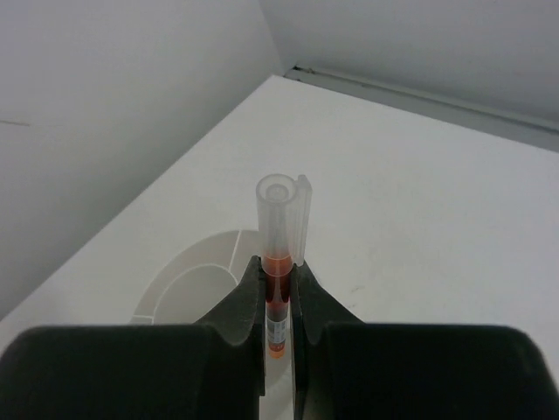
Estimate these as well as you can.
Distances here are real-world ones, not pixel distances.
Please give distance of the point at (490, 192) from the point at (465, 252).
Around 0.069 metres

For the point at (472, 190) and the point at (71, 217), which is farther from the camera?
The point at (71, 217)

Using depth, how far is the point at (419, 196) from the point at (71, 217)?
Around 0.510 metres

Next, the distance between the point at (128, 168) and the point at (472, 190).
Around 0.498 metres

am i right that the point at (447, 94) is further from camera than the point at (128, 168)
Return a boolean.
False

Please report the distance between the lens and the point at (419, 196).
Around 0.339 metres

I want to know how far the point at (465, 252) is from the camera.
Around 0.291 metres

